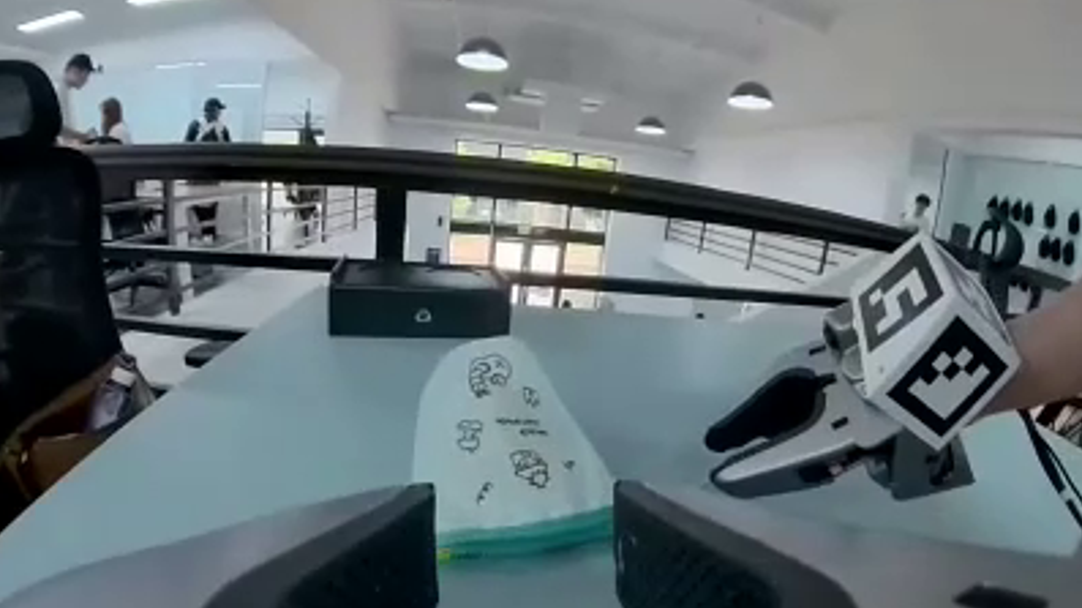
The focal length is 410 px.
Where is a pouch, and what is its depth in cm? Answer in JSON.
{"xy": [505, 443], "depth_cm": 27.8}
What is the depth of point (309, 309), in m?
0.587
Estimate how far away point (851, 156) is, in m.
4.369
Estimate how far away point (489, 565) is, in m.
0.219
